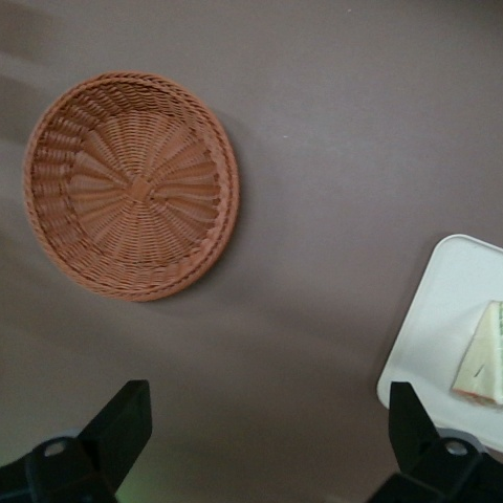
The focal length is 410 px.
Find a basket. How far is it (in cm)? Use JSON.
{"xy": [131, 172], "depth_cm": 56.2}
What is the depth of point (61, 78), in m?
0.571
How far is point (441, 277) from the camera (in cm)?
55.7
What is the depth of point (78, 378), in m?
0.620
